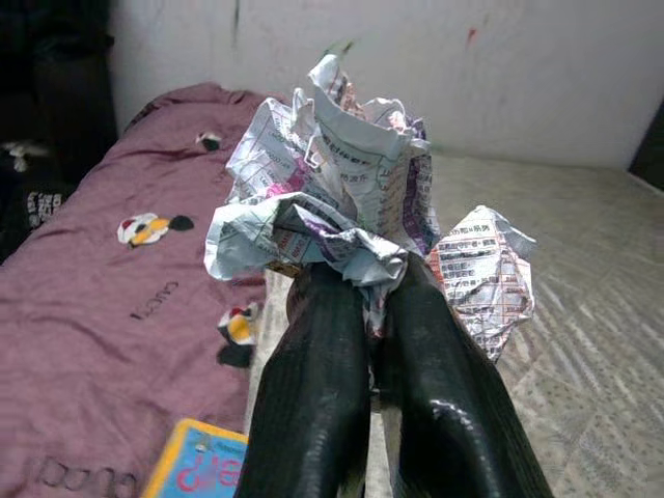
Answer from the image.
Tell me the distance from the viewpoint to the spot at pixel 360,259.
It's 7.7 cm away.
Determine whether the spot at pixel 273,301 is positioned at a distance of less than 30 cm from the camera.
Nope.
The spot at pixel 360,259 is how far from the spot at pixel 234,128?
I'd say 119.6 cm.
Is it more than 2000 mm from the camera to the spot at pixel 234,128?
Nope.
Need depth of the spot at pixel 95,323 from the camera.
About 58.1 cm from the camera.
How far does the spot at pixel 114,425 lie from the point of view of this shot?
About 44.0 cm.
